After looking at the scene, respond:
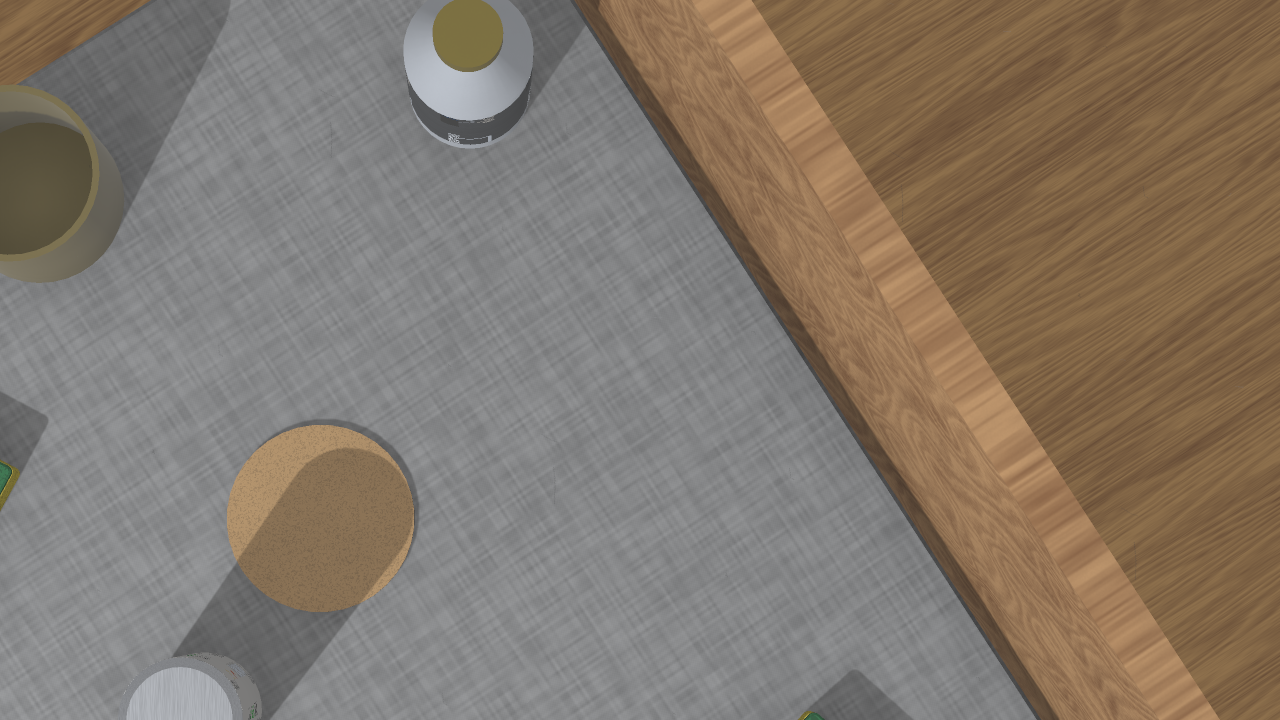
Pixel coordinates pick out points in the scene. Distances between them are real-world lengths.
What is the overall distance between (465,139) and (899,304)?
30.8 cm

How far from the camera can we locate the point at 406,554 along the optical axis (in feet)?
5.324

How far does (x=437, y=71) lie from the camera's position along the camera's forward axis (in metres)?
1.506

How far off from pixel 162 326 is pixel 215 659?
0.565 ft

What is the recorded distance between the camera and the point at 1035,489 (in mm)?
1371

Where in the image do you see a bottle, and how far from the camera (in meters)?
[469,69], 1.484 meters

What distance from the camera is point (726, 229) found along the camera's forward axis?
170.5cm

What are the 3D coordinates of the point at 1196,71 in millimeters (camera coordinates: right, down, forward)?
(375, -195, 2358)

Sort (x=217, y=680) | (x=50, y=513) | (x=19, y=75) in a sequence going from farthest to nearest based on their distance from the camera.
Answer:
1. (x=19, y=75)
2. (x=50, y=513)
3. (x=217, y=680)

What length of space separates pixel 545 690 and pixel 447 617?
57 mm

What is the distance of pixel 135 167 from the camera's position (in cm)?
163.3

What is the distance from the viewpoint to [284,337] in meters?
1.631

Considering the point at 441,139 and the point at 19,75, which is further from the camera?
the point at 19,75

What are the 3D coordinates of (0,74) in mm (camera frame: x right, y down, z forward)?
(-425, -190, 2322)

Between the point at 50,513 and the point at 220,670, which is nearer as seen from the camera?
the point at 220,670

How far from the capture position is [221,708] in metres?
1.485

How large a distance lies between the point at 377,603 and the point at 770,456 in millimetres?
196

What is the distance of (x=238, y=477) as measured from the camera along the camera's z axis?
1.622 meters
